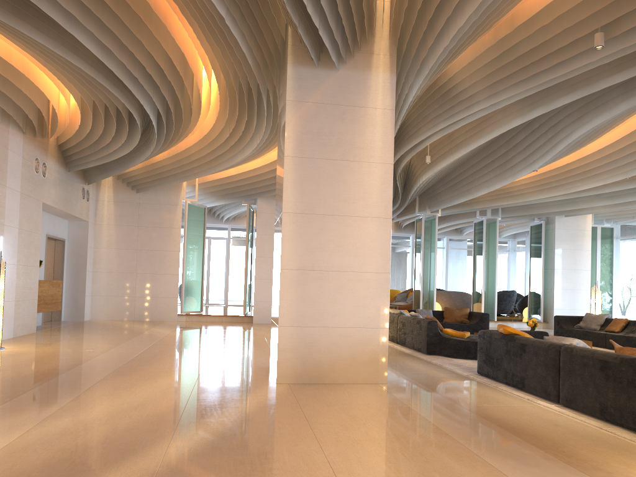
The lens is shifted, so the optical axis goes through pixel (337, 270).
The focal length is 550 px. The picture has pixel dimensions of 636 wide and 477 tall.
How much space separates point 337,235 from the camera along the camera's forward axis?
6.16 m

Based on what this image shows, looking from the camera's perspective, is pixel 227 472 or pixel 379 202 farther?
pixel 379 202

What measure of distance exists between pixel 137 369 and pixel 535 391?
458 cm

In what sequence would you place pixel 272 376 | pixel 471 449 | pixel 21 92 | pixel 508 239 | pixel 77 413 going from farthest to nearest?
pixel 508 239 > pixel 21 92 > pixel 272 376 > pixel 77 413 > pixel 471 449

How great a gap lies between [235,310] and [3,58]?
1216cm

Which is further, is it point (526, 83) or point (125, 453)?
point (526, 83)

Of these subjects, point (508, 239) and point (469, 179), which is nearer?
point (469, 179)

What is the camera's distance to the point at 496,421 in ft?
15.0

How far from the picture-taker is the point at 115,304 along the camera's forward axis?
15.1m

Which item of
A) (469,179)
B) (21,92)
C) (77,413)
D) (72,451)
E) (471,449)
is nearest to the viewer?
(72,451)

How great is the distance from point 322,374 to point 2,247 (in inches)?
255

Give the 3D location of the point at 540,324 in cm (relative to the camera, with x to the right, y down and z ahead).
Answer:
(640, 171, 1732)

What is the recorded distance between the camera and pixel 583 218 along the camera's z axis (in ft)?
56.9

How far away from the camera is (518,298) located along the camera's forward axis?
23.6 meters

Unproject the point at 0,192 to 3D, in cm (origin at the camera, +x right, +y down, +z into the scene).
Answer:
(-555, -128, 908)

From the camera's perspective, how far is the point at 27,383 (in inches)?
219

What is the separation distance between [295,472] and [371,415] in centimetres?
157

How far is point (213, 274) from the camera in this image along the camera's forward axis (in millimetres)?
22776

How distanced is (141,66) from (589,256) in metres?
14.8

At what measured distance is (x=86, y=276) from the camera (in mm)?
14430

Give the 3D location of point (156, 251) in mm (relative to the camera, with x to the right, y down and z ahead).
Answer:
(-5008, -512, 15302)

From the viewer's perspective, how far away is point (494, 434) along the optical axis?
414 cm

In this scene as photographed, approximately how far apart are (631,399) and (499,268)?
21.4 metres
